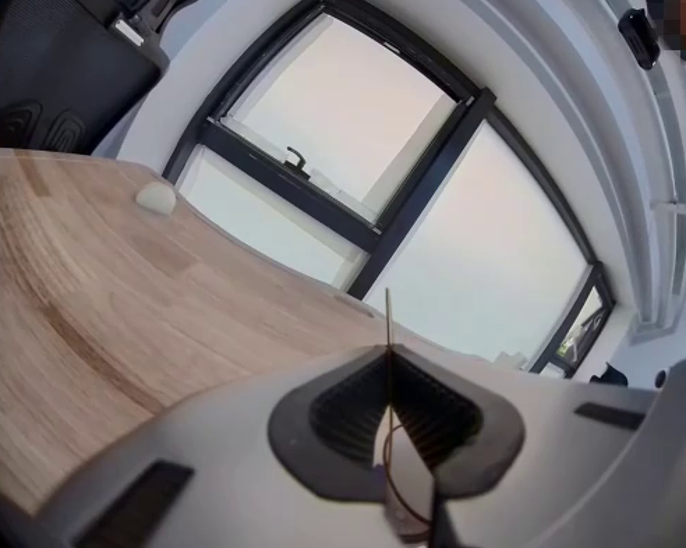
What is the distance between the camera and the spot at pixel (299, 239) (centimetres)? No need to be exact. ~84 centimetres
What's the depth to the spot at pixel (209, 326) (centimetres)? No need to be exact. ~22 centimetres
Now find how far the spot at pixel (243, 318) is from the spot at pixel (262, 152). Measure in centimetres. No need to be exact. ~69 centimetres
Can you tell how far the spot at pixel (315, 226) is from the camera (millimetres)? ~821 millimetres
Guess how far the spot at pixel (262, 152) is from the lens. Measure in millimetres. ~703 millimetres
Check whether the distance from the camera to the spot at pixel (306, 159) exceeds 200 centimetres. nope
